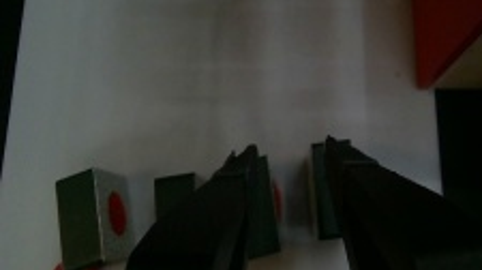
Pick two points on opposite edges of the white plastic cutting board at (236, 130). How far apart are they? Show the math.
True size ≈ 27.4 cm
Edges: (9, 130), (435, 130)
Apparent size = 435 - 9 = 426 px
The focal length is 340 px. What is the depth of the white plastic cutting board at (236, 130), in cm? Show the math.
Depth = focal length · true size / apparent size = 340 · 27.4 / 426 = 21.9 cm
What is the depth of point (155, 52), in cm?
22.4
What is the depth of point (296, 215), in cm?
20.4
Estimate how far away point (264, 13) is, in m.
0.230
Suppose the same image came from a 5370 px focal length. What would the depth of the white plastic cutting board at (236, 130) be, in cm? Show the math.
Depth = focal length · true size / apparent size = 5370 · 27.4 / 426 = 345.4 cm
